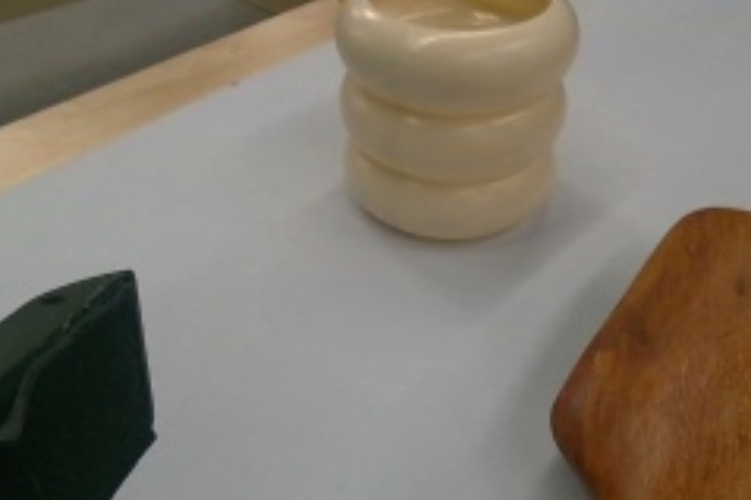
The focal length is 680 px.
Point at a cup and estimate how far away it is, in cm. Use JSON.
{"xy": [460, 95], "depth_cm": 26.5}
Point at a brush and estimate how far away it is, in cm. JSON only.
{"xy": [724, 378], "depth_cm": 20.7}
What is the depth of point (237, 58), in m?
0.49
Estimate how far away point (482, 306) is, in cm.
29.2
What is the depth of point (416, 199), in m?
0.30
